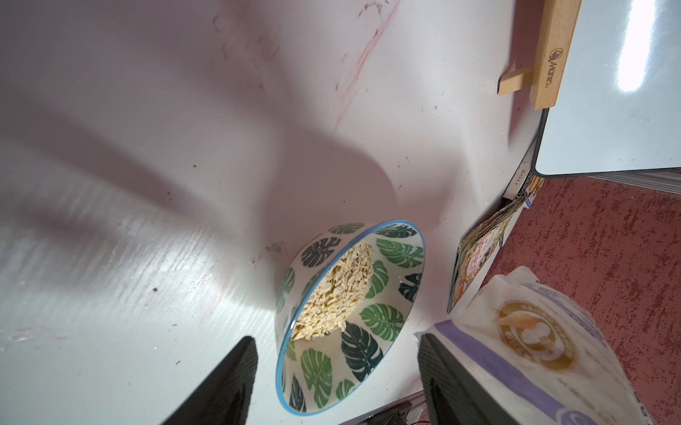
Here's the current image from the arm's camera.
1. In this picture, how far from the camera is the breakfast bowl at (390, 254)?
0.183m.
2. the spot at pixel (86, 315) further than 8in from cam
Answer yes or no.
No.
